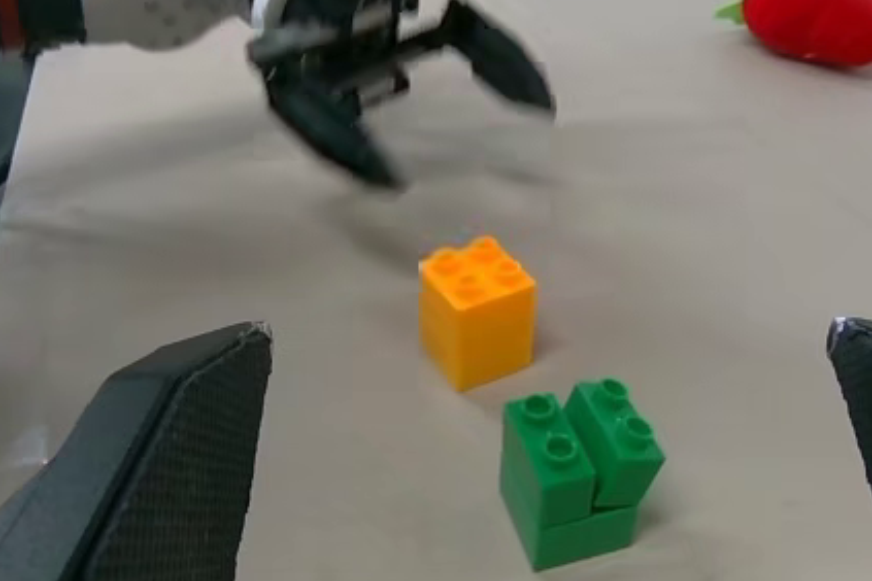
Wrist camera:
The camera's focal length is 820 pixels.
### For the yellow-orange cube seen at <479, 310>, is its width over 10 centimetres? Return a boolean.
false

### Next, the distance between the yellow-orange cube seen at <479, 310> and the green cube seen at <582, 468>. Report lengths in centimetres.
7.5

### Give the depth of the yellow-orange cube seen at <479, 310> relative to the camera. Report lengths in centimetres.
26.6

